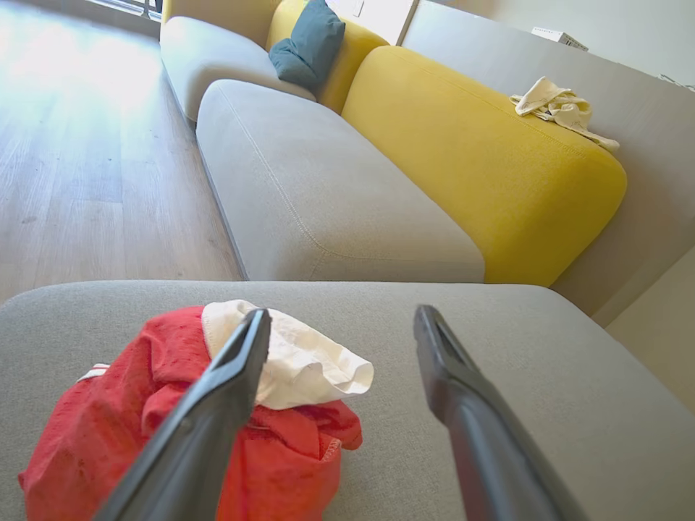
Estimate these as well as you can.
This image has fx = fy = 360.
> farther from camera: the spot at pixel [0, 173] or the spot at pixel [53, 326]?
The spot at pixel [0, 173].
> The spot at pixel [72, 261] farther than the spot at pixel [407, 390] by?
40.2 centimeters.
> Which one is deeper in the image, the spot at pixel [15, 66] or the spot at pixel [13, 341]?
The spot at pixel [15, 66].
> How far off is the spot at pixel [285, 243] from whoever took this picture?
71.1 centimeters.
